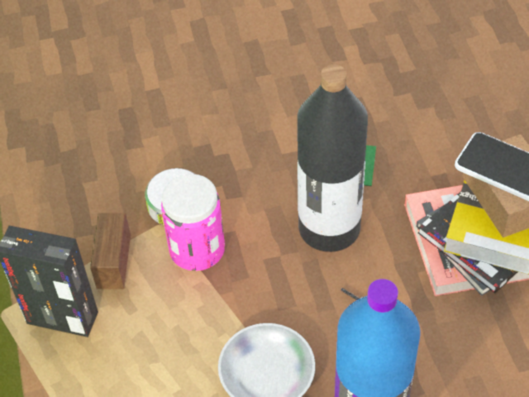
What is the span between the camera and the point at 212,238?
4.609 feet

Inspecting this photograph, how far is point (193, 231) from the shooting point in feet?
4.50

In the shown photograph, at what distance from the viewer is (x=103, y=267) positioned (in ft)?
4.58

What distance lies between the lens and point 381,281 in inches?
42.03

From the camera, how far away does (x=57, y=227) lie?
150.7cm

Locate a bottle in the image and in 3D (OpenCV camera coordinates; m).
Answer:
[376, 345], at (0.116, 0.151, 1.086)

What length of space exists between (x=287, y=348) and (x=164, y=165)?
1.194 ft

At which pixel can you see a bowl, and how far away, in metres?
(266, 362), 1.360 metres

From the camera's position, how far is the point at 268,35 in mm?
1725

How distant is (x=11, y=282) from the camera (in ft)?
4.35

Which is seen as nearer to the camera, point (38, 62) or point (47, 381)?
point (47, 381)

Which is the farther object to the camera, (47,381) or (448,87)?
(448,87)

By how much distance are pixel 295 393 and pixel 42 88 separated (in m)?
0.67

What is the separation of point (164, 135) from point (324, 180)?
358 mm

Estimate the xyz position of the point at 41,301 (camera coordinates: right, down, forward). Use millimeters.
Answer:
(-285, 132, 1347)

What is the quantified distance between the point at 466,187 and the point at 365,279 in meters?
0.18

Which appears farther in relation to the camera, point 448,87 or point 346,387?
point 448,87

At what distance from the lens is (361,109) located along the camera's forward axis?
1.29 m

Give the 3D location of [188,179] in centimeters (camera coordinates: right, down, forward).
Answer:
(-10.1, -2.5, 138.9)
